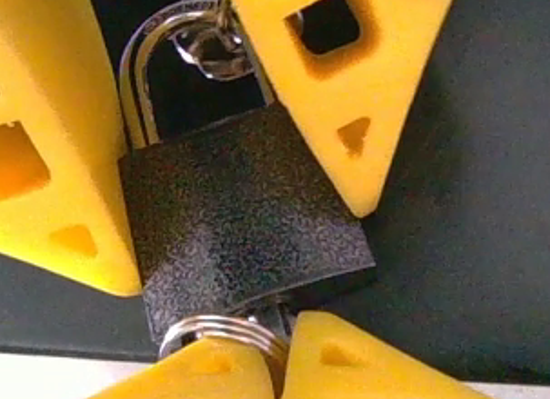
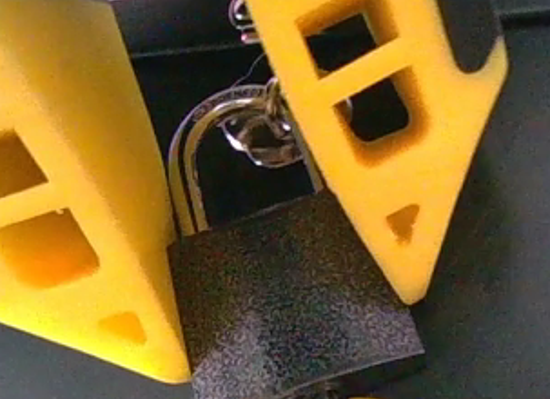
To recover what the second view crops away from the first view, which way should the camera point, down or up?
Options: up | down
down

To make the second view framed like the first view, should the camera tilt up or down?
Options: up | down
down

